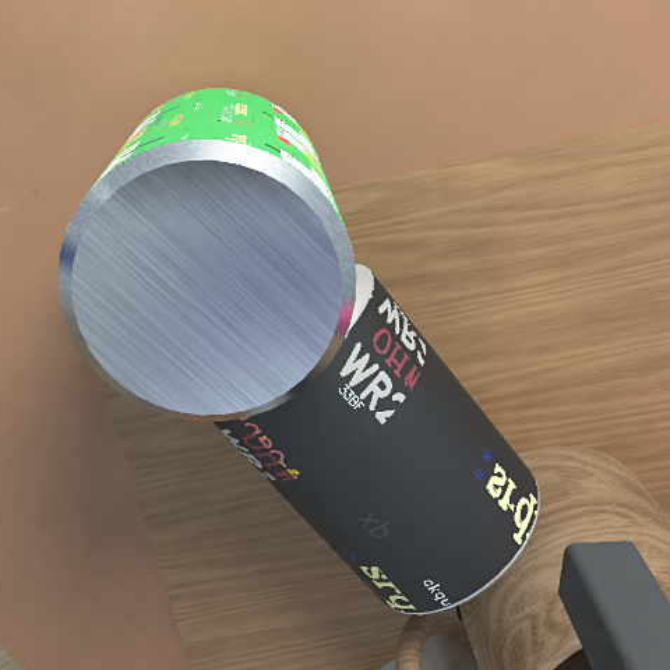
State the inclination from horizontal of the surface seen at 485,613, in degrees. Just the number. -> 90
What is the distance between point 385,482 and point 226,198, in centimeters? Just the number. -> 12
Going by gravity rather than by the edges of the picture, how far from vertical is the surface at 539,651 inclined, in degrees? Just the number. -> 0
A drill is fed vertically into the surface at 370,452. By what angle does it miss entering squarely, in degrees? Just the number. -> 9
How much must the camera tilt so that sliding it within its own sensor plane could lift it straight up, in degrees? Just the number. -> 67
